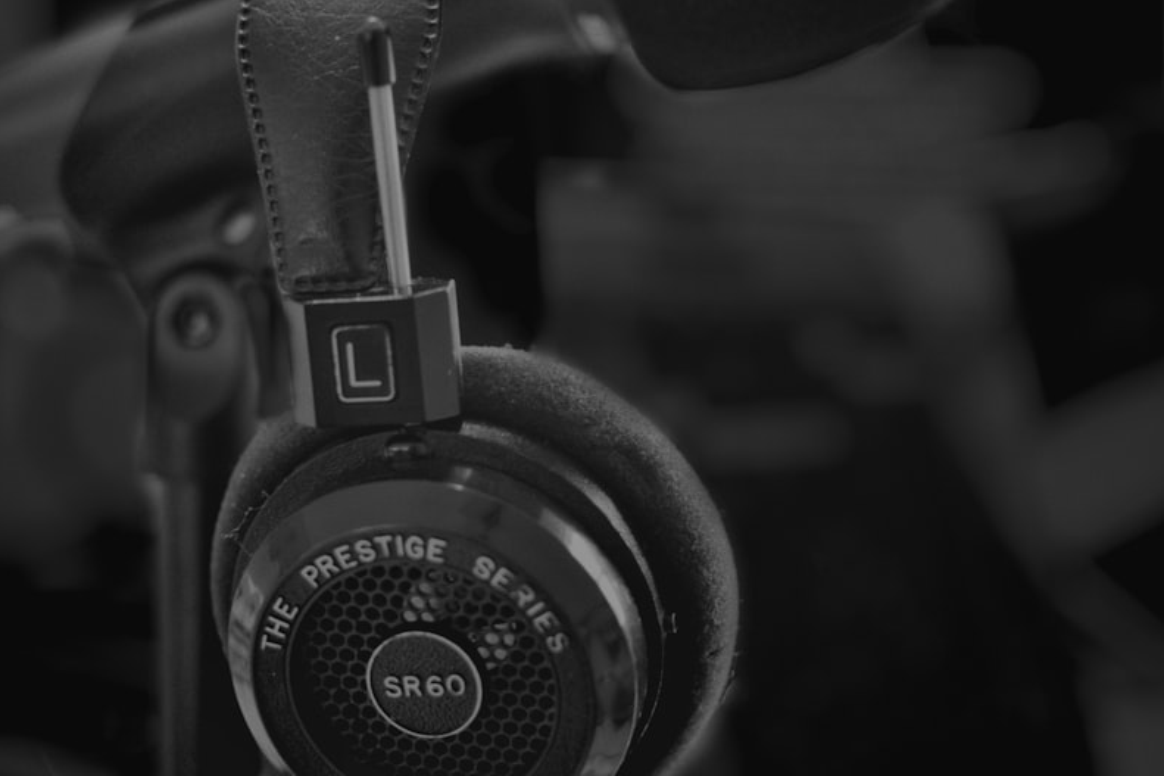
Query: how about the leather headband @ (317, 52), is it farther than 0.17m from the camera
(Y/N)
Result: Y
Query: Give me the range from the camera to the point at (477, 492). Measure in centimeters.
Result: Estimated at 22.4cm.
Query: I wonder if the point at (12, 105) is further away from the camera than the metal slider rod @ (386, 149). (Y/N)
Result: Y
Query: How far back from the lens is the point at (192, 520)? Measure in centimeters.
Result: It's 25.7cm away.
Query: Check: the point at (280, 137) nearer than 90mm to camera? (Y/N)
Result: N
